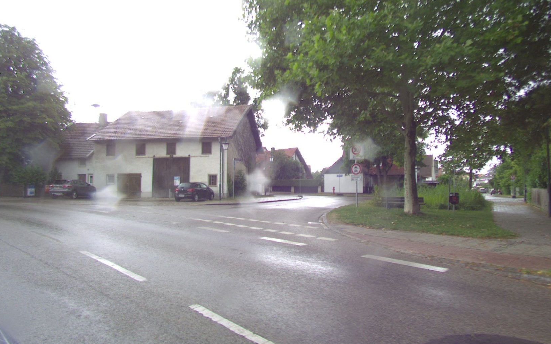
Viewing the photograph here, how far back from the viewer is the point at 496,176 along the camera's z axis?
66.0 m

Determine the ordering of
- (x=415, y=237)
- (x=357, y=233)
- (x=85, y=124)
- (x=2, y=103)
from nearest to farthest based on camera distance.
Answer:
(x=415, y=237)
(x=357, y=233)
(x=2, y=103)
(x=85, y=124)

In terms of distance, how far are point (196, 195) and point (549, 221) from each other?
20446 millimetres

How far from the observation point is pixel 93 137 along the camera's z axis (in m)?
34.9

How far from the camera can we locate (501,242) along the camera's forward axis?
24.0 feet

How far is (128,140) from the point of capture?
29850 millimetres

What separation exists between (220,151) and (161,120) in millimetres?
8991

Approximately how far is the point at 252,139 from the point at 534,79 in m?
31.0

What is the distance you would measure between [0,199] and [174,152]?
1353 cm

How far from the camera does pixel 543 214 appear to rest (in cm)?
1376

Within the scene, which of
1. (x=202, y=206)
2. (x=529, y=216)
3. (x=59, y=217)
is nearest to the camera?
(x=529, y=216)

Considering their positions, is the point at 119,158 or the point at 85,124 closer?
the point at 119,158

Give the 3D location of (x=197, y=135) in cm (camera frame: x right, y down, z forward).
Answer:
(-679, -307, 2903)

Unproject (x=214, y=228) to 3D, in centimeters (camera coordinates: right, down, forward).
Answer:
(-187, 170, 1023)

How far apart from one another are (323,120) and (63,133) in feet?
109

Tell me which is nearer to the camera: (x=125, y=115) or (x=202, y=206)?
(x=202, y=206)

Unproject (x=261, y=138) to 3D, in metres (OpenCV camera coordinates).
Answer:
(-1.82, -4.34, 44.05)

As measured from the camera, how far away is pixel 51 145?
97.5 feet

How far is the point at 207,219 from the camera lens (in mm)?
13018

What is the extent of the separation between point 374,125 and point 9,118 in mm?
29873

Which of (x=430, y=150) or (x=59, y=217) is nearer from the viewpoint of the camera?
(x=59, y=217)

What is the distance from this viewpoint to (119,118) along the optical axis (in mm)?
35324

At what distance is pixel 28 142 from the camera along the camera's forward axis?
1072 inches
